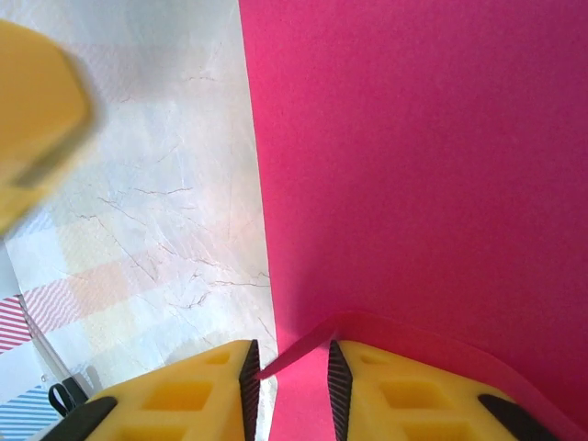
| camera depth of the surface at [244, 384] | 77 mm |
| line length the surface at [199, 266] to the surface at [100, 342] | 190 mm |
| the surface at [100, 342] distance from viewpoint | 268 mm |
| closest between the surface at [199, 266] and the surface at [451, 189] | the surface at [451, 189] |
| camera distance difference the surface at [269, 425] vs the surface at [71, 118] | 67 mm |
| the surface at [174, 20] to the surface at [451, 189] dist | 87 mm |
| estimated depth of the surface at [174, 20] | 100 mm |
